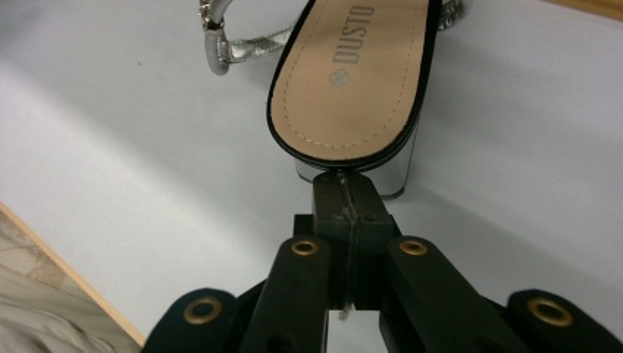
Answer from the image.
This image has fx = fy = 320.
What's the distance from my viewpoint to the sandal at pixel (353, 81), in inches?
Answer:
Around 4.3 inches
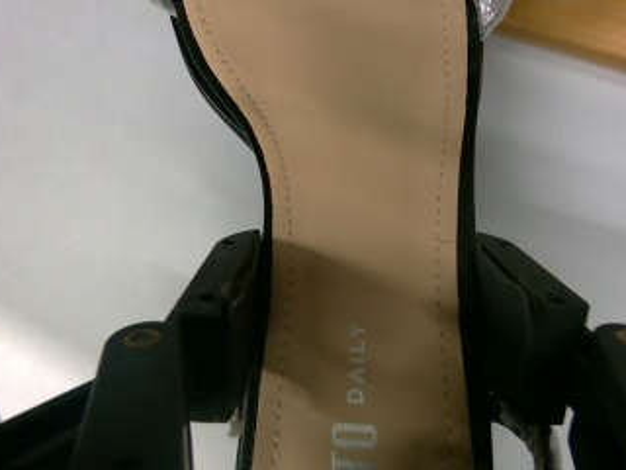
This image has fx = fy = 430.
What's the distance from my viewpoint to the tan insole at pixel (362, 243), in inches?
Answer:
Around 3.4 inches
